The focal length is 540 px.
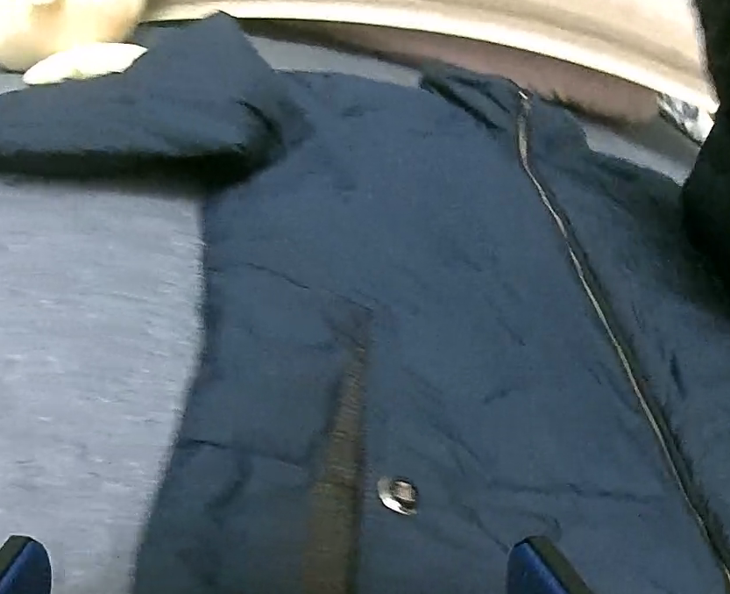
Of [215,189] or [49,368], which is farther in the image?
[215,189]

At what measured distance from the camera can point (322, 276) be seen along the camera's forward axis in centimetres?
23.7

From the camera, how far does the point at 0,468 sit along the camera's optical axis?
0.445 feet

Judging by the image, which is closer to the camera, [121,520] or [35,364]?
[121,520]

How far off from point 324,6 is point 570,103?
382 mm

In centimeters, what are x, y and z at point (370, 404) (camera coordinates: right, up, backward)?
(0.2, -3.9, -19.1)

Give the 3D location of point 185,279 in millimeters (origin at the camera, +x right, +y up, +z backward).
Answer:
(-78, 9, -226)

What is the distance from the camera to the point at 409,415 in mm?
192

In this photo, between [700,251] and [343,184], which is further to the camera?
[700,251]

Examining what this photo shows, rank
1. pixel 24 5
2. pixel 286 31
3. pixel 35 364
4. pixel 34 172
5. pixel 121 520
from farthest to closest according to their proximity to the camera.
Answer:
1. pixel 286 31
2. pixel 24 5
3. pixel 34 172
4. pixel 35 364
5. pixel 121 520

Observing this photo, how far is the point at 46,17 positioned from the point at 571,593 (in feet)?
1.83

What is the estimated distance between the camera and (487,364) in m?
0.22

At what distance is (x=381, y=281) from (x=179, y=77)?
0.615 feet

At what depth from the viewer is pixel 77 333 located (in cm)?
18.6

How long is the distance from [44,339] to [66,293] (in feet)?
0.09

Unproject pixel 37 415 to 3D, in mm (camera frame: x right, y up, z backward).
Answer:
(-111, -38, -155)

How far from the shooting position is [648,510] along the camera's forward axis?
0.606ft

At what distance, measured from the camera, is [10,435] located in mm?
146

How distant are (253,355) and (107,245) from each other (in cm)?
10.0

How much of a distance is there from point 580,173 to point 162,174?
0.35 metres

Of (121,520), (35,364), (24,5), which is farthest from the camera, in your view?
(24,5)

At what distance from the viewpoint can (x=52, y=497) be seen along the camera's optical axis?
0.442 ft

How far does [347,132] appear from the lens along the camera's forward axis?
36.8 cm
